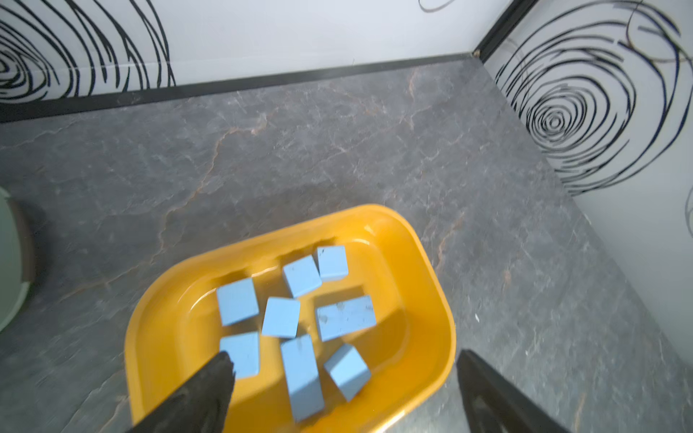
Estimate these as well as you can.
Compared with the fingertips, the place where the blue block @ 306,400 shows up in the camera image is lower.
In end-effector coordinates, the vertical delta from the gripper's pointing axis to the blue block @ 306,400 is 14.5 centimetres down.
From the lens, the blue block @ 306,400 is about 21.5 centimetres away.
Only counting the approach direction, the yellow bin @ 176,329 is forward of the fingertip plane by 8.5 centimetres.
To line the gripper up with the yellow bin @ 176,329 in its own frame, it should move 14.6 centimetres left and 8.8 centimetres down.
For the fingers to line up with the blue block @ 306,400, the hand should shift 3.3 centimetres left.
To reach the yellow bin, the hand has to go left.
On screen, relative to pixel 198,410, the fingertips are higher.
